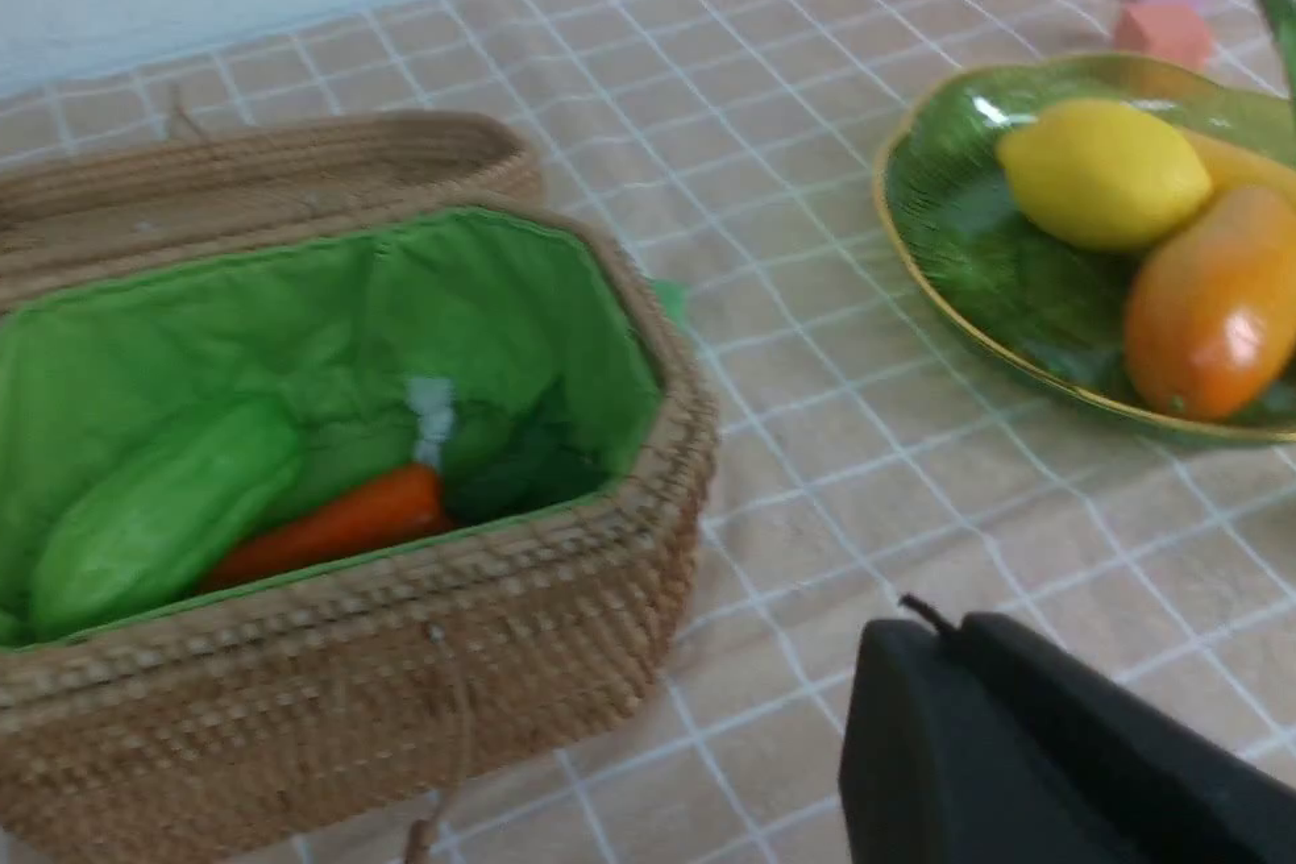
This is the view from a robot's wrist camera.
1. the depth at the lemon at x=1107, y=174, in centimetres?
52cm
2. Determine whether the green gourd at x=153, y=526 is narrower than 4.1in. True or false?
true
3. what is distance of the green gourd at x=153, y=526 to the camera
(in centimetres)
41cm
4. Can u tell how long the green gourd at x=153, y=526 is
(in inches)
5in
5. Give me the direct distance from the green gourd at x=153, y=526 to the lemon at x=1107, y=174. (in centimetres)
42cm
